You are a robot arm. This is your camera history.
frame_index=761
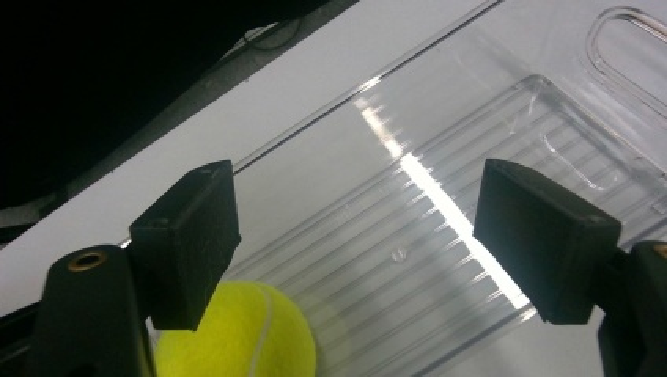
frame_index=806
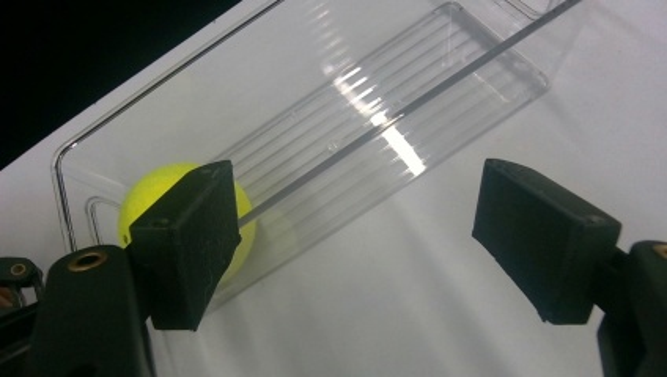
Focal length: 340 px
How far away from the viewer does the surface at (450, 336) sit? 0.167 meters.
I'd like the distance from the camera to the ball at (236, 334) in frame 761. 0.134 meters.
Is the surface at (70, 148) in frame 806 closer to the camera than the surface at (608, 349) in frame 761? Nope.
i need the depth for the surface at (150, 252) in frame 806 0.069 meters.
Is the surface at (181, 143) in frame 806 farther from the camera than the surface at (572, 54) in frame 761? Yep.
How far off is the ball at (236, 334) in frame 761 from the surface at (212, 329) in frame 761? 0.010 meters.
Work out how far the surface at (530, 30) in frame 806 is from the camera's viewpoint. 0.133 meters.
